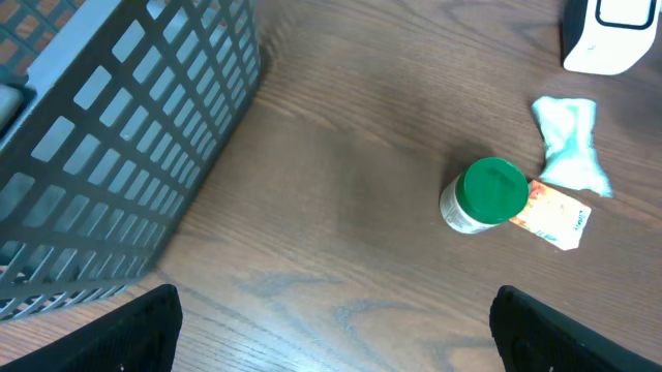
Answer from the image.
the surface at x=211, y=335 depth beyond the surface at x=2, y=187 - 8.2 inches
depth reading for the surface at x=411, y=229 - 15.9 inches
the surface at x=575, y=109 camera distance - 17.5 inches
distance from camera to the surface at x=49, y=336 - 14.4 inches
